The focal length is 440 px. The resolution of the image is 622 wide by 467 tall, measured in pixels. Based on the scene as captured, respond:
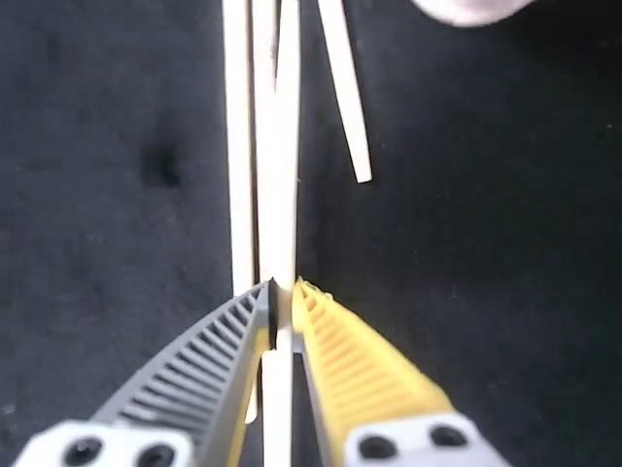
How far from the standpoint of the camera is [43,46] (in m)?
0.137

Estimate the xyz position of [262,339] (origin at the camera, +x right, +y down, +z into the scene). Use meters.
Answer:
(-0.010, 0.029, 0.115)

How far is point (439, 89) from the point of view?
0.120 m

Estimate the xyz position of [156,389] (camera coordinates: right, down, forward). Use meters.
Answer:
(-0.028, 0.032, 0.088)

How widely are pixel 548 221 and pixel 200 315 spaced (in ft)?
0.356

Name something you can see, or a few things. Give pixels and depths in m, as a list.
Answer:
- chopstick (287, 175): 0.125 m

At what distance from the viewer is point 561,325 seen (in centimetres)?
12.7

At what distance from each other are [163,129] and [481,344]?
116 millimetres

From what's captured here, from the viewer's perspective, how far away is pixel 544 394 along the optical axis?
131mm

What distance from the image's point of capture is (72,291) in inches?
6.02

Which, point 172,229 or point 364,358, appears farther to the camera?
point 172,229

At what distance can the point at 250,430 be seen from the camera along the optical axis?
146 millimetres

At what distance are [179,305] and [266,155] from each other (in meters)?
0.060

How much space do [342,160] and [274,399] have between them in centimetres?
7.5

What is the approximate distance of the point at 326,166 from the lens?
0.129 meters

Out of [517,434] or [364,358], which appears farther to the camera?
[517,434]

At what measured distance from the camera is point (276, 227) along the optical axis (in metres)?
0.130
